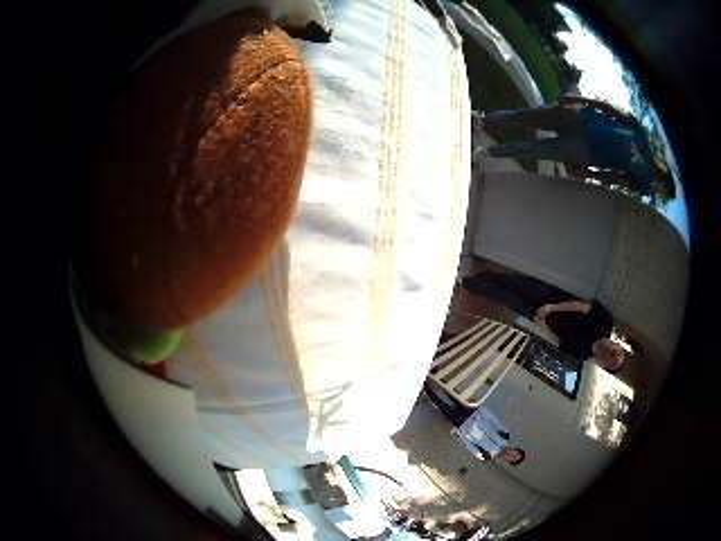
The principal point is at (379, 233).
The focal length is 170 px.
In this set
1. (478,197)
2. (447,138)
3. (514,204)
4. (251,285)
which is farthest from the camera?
(478,197)

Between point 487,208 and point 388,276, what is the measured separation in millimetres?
1640

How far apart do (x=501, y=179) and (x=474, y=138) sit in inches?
16.74

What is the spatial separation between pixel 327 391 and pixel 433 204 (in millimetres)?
177

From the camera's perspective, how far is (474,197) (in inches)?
53.47

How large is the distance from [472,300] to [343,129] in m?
2.217

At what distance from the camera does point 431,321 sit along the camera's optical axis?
0.159 metres

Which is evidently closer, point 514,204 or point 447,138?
point 447,138

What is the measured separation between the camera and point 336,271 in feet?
0.314

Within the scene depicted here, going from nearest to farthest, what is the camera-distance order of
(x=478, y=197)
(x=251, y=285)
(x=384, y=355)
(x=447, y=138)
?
(x=251, y=285), (x=447, y=138), (x=384, y=355), (x=478, y=197)

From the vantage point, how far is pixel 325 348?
10.6 centimetres

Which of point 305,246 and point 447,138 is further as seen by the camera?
point 447,138

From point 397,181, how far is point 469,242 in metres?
1.639

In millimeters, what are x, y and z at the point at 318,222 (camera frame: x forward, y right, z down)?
(84, -29, -15)

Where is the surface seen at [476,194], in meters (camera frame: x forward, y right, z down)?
(1.366, 0.918, -0.511)

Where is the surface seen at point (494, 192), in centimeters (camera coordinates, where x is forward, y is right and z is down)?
(126.8, 105.3, -51.7)

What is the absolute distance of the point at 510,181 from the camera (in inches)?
44.39

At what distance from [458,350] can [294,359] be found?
1.718 feet

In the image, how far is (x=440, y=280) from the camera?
0.484 feet

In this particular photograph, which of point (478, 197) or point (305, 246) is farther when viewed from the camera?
point (478, 197)

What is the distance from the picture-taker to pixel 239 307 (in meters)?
0.073

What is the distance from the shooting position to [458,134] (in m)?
0.115

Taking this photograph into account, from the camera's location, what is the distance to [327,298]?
0.097m
